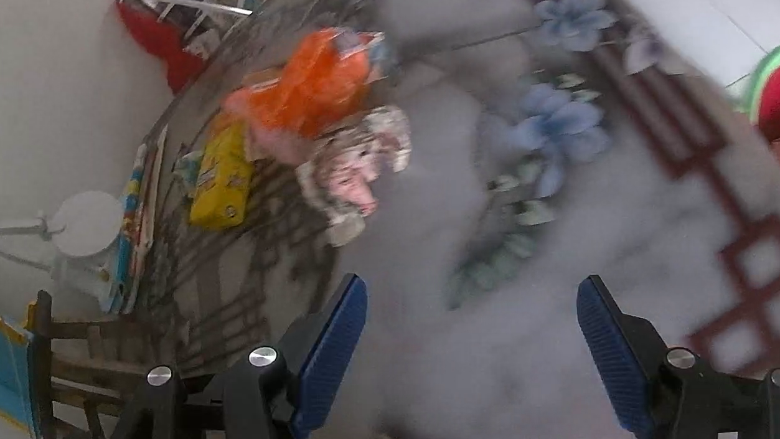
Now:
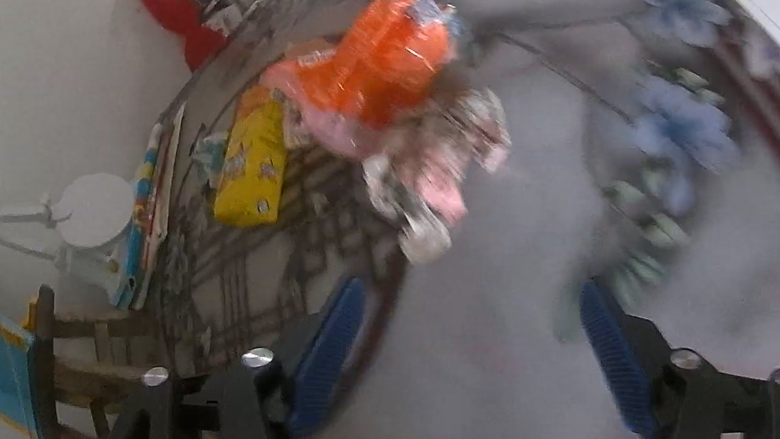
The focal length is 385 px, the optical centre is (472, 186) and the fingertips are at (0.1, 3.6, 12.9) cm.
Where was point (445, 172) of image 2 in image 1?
[356, 174]
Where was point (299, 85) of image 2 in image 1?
[250, 109]
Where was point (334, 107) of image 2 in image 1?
[280, 125]
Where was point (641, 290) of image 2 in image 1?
[516, 264]
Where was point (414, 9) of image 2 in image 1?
[336, 43]
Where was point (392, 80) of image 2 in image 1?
[321, 102]
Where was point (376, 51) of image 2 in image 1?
[307, 79]
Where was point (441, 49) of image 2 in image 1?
[361, 74]
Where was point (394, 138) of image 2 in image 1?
[319, 149]
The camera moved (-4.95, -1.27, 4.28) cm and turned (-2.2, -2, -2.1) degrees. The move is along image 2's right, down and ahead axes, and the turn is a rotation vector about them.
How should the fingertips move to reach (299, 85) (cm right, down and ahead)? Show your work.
Match in image 1: (250, 109)
Lens distortion: too large to triangulate
Depth ≈ 20.9 cm
Right of the camera ≈ -10.4 cm
Down from the camera ≈ -6.1 cm
Offset = (right, down, depth) - fingertips = (-10.4, -6.1, 20.9) - (0.1, 3.6, 12.9) = (-10.5, -9.7, 8.0) cm
Between the fingers? no
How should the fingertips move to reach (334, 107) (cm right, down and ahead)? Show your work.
Match in image 1: (280, 125)
Lens distortion: too large to triangulate
Depth ≈ 21.9 cm
Right of the camera ≈ -8.3 cm
Down from the camera ≈ -4.8 cm
Offset = (right, down, depth) - fingertips = (-8.3, -4.8, 21.9) - (0.1, 3.6, 12.9) = (-8.4, -8.4, 9.0) cm
Between the fingers? no
